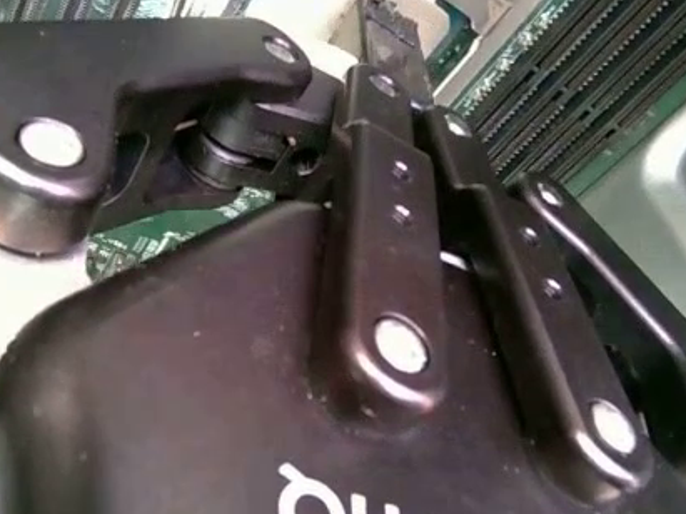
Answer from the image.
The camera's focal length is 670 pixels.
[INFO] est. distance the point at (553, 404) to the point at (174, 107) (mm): 61
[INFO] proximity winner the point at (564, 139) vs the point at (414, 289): point at (414, 289)
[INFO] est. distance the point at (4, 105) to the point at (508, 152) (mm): 147
